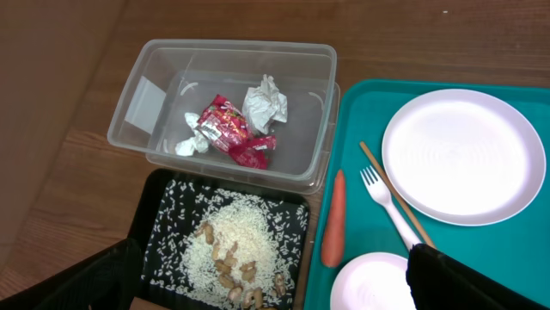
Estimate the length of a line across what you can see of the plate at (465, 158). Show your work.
Actual size: about 18.4 cm
Edges: (464, 89), (464, 225)
Apparent size = 225 - 89 = 136 px
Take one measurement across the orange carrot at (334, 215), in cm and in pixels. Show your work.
Actual size: about 12.4 cm
Edges: (331, 267), (337, 174)
Apparent size = sqrt((337 - 331)^2 + (267 - 174)^2) = 93 px
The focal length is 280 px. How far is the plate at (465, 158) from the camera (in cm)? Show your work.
Distance = focal length * actual size / apparent size = 280 * 18.4 / 136 = 37.9 cm
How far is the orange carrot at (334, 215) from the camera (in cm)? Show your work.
Distance = focal length * actual size / apparent size = 280 * 12.4 / 93 = 37.3 cm
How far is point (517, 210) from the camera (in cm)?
32.5
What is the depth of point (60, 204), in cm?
52.2
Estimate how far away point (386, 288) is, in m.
0.35
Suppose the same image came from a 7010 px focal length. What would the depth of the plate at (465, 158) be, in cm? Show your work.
Distance = focal length * actual size / apparent size = 7010 * 18.4 / 136 = 948.4 cm
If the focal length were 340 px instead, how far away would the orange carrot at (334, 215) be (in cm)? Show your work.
Distance = focal length * actual size / apparent size = 340 * 12.4 / 93 = 45.3 cm
